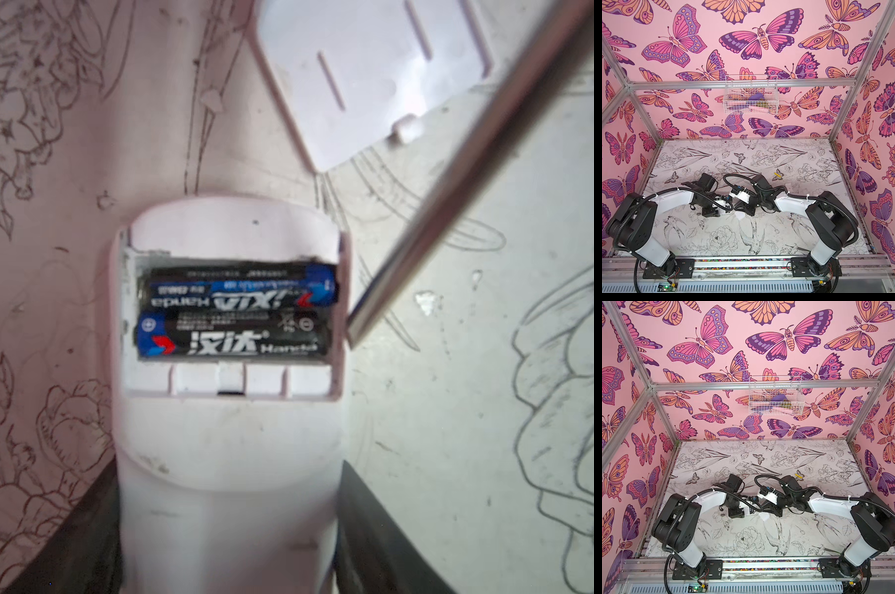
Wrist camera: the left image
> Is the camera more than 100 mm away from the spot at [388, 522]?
no
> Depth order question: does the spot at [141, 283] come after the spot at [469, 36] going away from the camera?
no
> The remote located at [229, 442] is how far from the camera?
74 mm
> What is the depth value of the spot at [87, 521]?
63 mm
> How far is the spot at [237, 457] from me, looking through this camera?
75 mm
